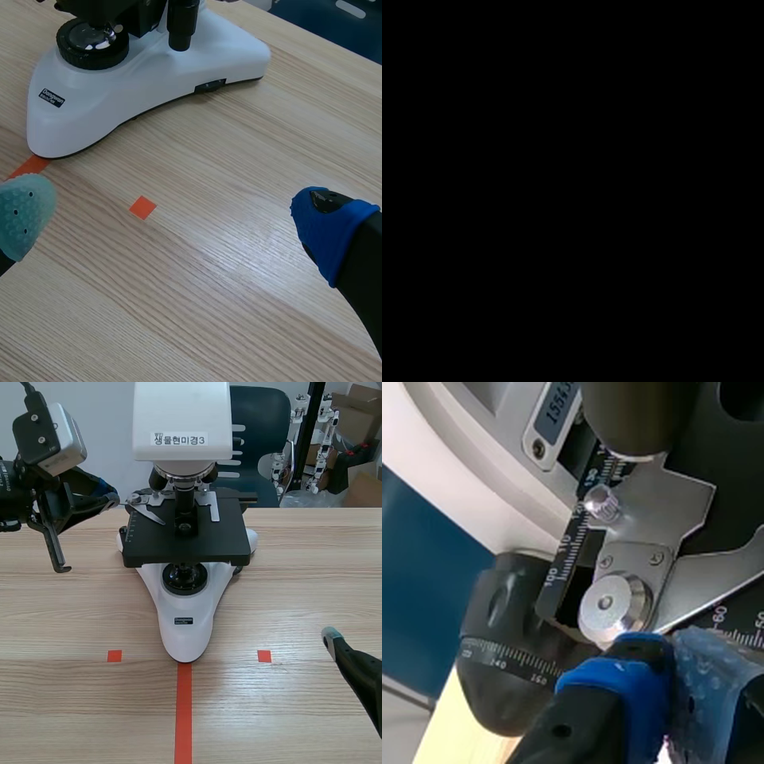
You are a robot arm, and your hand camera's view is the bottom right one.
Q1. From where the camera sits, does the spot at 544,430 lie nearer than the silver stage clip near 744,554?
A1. no

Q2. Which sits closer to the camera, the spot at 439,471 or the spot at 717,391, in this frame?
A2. the spot at 717,391

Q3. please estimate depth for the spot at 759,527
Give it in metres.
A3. 0.142 m

